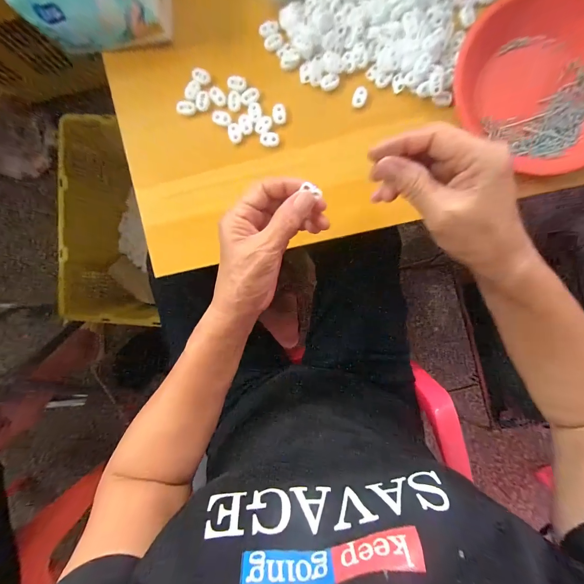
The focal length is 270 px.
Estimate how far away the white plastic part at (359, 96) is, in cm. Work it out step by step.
Edges: (362, 86), (357, 109)
Actual size ~ 2.8 cm
Size in the image = sqrt((362 - 357)**2 + (109 - 86)**2) = 24 px
Depth = focal length * actual size / size in the image = 270 * 2.8 / 24 = 31.5 cm
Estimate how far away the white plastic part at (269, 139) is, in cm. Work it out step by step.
Edges: (259, 139), (280, 139)
Actual size ~ 2.5 cm
Size in the image = 280 - 259 = 21 px
Depth = focal length * actual size / size in the image = 270 * 2.5 / 21 = 32.1 cm
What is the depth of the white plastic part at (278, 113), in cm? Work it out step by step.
Edges: (279, 103), (279, 125)
Actual size ~ 2.6 cm
Size in the image = 125 - 103 = 22 px
Depth = focal length * actual size / size in the image = 270 * 2.6 / 22 = 31.9 cm
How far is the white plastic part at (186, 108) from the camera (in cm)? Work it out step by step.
Edges: (176, 108), (196, 108)
Actual size ~ 2.4 cm
Size in the image = 196 - 176 = 20 px
Depth = focal length * actual size / size in the image = 270 * 2.4 / 20 = 32.4 cm
